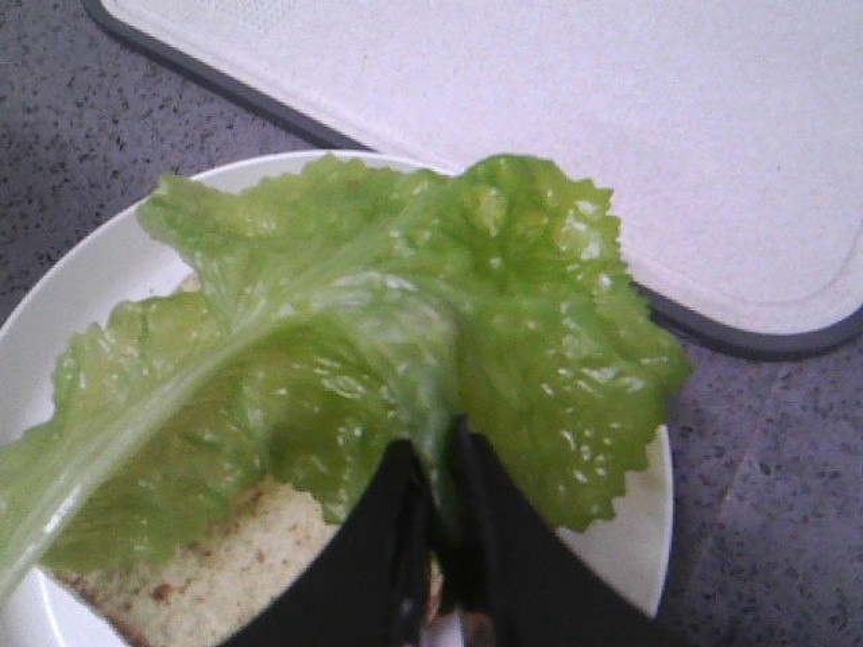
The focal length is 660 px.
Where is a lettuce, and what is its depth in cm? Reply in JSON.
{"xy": [372, 303], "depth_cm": 12.6}
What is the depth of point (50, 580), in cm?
17.3
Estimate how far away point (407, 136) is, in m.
0.231
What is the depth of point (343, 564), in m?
0.076
